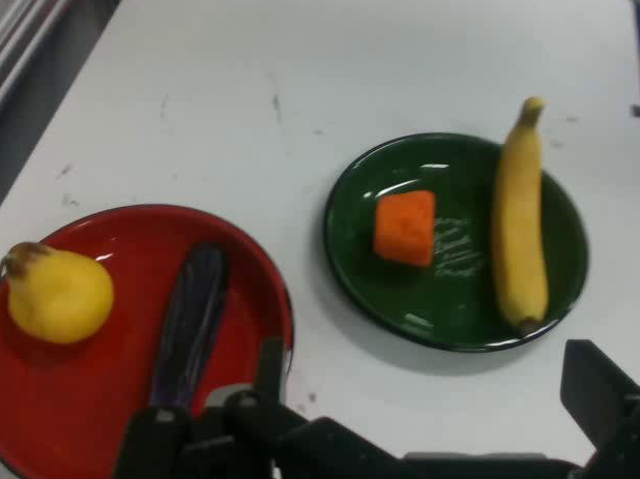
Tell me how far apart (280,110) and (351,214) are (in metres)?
0.157

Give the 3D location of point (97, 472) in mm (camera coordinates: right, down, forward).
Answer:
(-155, 163, 440)

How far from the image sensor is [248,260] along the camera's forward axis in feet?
1.680

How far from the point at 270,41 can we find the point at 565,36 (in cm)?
32.4

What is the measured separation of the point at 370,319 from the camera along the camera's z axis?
1.681 ft

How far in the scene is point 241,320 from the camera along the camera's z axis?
508 millimetres

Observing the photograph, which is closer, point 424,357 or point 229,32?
point 424,357

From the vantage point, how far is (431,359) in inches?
19.45

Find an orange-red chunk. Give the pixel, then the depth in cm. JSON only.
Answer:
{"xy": [406, 228], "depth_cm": 49.0}

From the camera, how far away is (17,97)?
685mm

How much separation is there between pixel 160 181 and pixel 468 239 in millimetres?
287

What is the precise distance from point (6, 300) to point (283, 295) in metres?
0.211

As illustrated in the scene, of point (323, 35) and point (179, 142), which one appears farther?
point (323, 35)

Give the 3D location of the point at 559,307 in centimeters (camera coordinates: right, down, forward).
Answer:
(18.5, 5.3, 48.8)

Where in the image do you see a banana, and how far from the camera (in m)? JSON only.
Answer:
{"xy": [520, 212], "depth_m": 0.515}

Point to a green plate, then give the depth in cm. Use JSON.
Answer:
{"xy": [453, 317], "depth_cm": 50.5}

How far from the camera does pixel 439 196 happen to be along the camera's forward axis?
0.569 metres

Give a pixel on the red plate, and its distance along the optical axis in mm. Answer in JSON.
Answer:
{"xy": [112, 410], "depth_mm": 468}

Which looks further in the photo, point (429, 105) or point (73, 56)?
point (73, 56)

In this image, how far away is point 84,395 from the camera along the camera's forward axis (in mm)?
474

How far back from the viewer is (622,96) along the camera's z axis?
64.9 centimetres

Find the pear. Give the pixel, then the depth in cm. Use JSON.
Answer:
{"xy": [58, 295], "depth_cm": 44.9}
